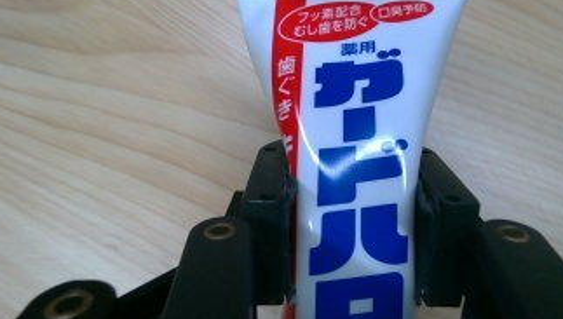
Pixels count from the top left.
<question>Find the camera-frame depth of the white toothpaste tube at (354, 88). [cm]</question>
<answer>Roughly 8.2 cm</answer>
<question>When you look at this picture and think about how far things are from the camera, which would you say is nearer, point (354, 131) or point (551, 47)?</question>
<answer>Point (354, 131)</answer>
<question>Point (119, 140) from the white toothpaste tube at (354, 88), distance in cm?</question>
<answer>Roughly 10.2 cm</answer>
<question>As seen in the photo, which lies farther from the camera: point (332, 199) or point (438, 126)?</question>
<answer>Point (438, 126)</answer>
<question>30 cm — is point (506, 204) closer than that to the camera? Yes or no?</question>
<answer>Yes</answer>
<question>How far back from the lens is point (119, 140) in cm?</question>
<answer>Roughly 14.9 cm</answer>
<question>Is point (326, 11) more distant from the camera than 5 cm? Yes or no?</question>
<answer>Yes</answer>
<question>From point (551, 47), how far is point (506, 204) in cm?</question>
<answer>Roughly 6.5 cm</answer>
